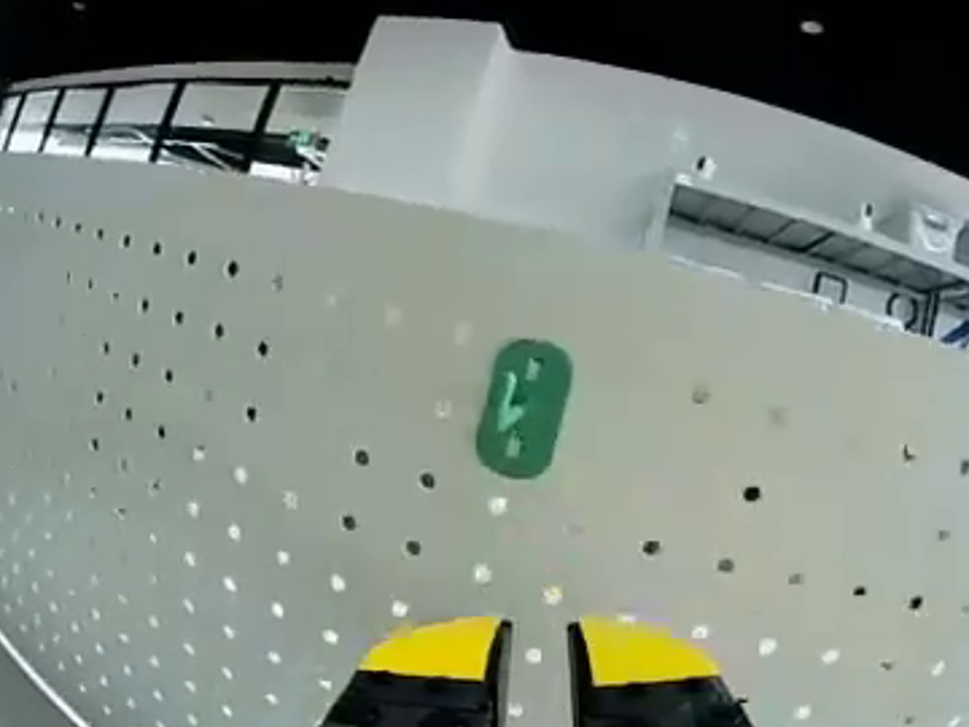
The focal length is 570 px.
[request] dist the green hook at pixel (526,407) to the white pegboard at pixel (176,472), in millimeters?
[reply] around 158mm
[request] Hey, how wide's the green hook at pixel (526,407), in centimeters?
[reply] around 2.5cm
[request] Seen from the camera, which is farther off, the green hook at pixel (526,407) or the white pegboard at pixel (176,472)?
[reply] the white pegboard
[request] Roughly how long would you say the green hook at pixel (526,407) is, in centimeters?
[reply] around 4.4cm
